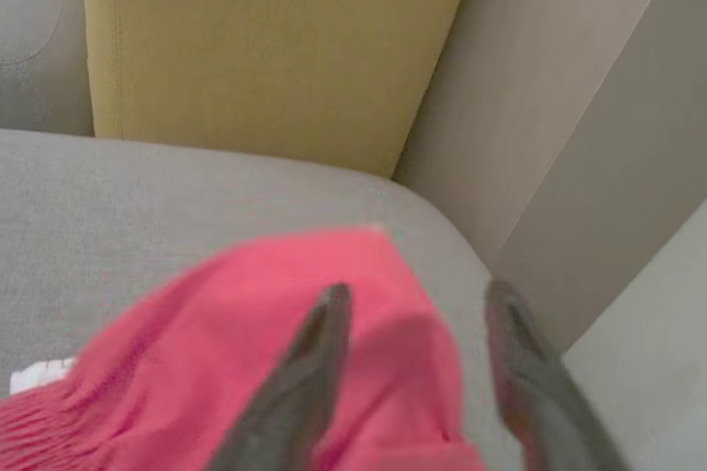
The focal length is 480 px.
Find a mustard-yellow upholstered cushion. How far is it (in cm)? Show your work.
Pixel: (275, 9)
Opposite edges: (87, 26), (450, 26)
Span in the image = 450 - 87 = 363 px
Actual span ≈ 30.8 cm
Distance = focal length × actual span / span in the image = 480 × 30.8 / 363 = 40.7 cm
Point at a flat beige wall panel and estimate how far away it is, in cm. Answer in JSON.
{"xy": [593, 67], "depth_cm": 34.0}
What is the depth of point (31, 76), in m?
0.424
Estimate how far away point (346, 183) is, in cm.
41.0
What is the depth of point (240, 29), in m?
0.379
